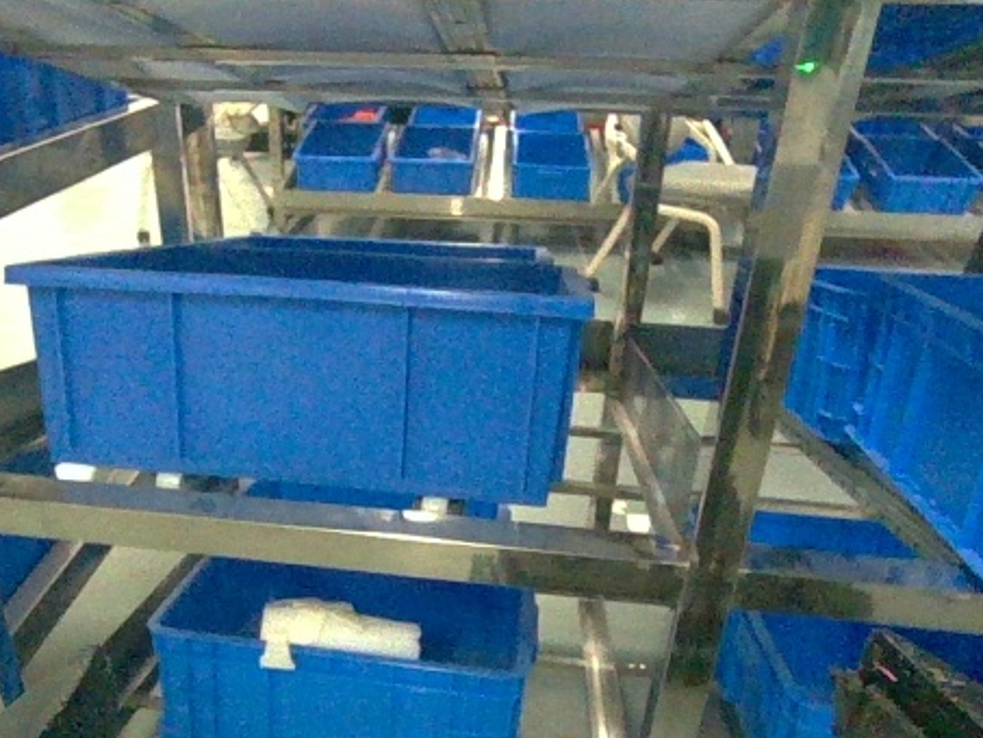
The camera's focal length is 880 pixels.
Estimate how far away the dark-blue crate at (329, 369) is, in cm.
73.3
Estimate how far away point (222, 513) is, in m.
0.712
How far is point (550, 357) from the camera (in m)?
0.670
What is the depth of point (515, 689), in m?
0.922
